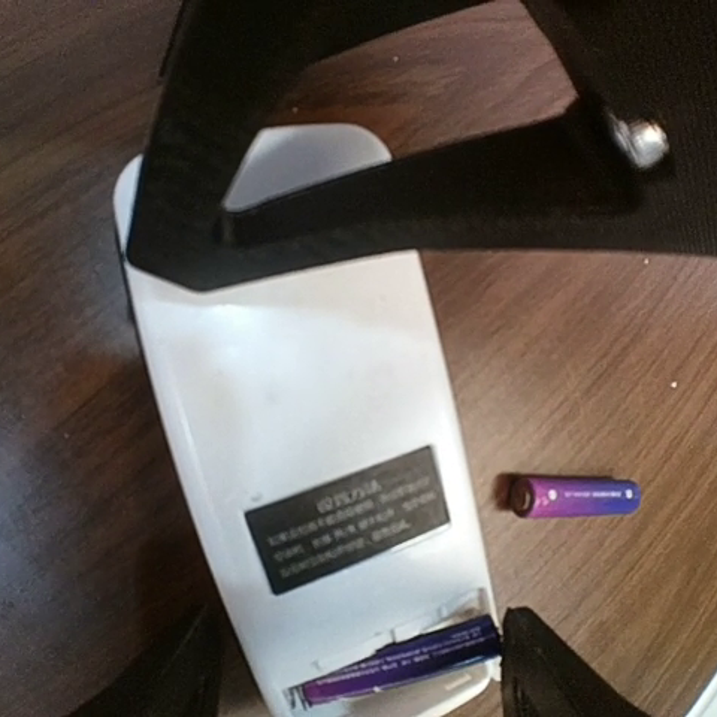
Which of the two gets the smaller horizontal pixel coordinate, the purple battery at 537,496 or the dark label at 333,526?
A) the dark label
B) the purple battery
A)
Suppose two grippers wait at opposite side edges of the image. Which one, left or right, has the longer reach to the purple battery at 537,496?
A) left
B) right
A)
